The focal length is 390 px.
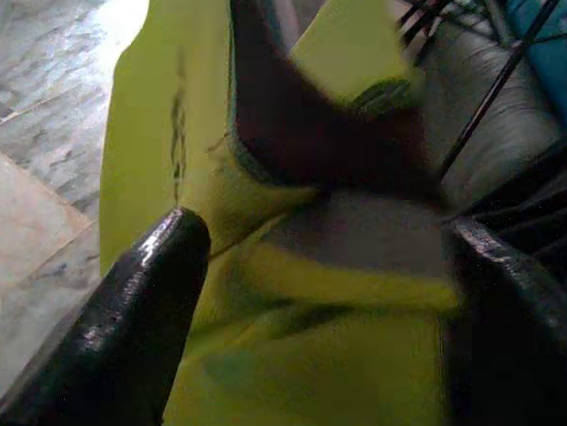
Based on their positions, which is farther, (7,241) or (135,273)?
(7,241)

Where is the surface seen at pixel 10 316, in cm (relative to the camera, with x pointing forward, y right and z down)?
(70.3, -49.1, 18.6)

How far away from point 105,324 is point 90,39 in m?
1.27

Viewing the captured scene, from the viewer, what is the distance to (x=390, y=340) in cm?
7.9

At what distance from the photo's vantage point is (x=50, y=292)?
74.6cm

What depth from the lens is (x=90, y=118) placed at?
968 mm

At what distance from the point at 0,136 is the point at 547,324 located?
106.6cm

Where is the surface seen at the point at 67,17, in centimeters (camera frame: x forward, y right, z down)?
(111.1, -61.7, -55.6)

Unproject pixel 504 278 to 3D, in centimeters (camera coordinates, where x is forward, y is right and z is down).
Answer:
(7.3, 4.2, 1.2)

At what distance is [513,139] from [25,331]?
1.03 metres

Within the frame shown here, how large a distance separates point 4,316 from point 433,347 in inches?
32.73

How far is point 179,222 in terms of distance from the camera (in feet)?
0.29

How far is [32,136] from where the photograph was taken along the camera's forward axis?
0.89m

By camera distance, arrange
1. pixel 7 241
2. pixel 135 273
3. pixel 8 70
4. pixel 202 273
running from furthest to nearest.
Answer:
pixel 8 70 → pixel 7 241 → pixel 202 273 → pixel 135 273

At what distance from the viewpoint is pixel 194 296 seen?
88 mm

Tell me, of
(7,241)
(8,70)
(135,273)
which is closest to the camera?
(135,273)

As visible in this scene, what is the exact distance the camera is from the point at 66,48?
3.459ft

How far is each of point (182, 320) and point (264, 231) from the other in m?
0.03

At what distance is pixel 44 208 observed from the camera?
0.82 m

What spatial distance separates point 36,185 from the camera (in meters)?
0.84

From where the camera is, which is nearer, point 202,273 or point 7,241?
point 202,273

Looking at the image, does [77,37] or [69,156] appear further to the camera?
[77,37]
